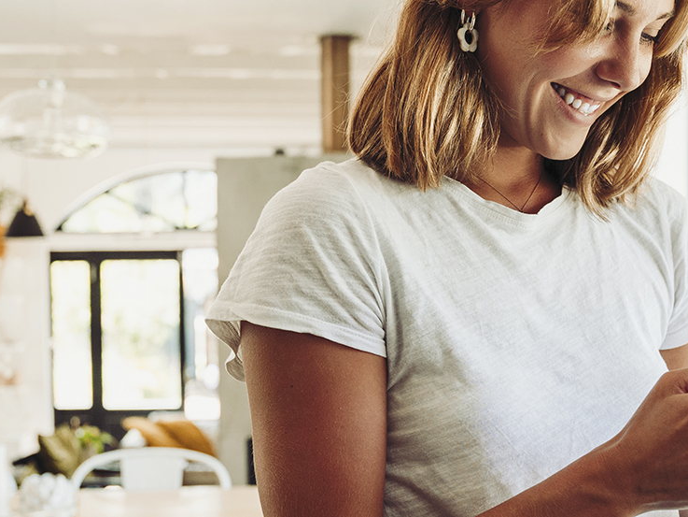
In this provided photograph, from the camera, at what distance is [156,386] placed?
9.15 meters

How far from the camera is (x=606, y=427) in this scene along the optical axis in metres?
0.77

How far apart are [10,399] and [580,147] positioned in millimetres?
8824

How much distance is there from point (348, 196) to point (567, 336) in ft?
0.68

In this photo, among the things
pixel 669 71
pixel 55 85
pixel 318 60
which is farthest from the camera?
pixel 318 60

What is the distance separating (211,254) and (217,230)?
4.56 m

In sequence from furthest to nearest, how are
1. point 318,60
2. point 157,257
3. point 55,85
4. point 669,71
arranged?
1. point 157,257
2. point 318,60
3. point 55,85
4. point 669,71

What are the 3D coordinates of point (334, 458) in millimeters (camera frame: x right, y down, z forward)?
(-5, 128, 650)

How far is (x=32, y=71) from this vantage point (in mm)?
6267

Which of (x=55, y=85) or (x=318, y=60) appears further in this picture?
(x=318, y=60)

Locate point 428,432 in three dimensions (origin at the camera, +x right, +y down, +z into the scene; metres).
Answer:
(0.06, 0.12, 0.70)

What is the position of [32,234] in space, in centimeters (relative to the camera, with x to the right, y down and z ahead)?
(-204, -16, 682)

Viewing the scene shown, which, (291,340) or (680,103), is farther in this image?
(680,103)

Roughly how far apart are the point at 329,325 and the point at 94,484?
4.80 meters

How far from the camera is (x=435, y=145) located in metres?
0.75

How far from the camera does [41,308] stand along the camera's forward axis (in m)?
9.00

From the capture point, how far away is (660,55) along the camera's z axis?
2.53 feet

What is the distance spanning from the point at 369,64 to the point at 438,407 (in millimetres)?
327

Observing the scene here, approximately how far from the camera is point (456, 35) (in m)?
0.76

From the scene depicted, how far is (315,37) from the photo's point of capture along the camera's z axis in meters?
4.98

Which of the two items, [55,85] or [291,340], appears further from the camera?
[55,85]

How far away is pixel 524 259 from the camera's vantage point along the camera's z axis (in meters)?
0.77

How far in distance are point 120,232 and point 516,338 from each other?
852cm
